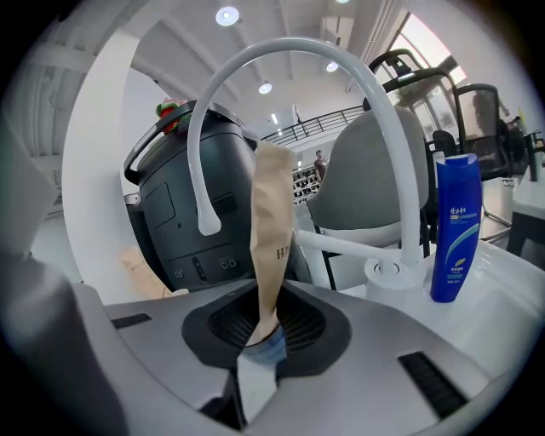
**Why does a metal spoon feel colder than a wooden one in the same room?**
Metal conducts heat away from your hand faster than wood does.

**what is distance of the spot at pixel (271, 229) to the camera
I need it in cm. Digits only.**
7.9

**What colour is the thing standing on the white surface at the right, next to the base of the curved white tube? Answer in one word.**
Blue

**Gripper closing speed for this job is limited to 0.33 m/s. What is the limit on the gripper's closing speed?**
0.33 m/s

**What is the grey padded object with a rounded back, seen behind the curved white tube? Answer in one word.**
Chair

**Is the spot at pixel (211, 189) nearer the camera than the spot at pixel (308, 114), or is it the reverse?**
spot at pixel (211, 189)

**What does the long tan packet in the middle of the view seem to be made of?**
Brown paper

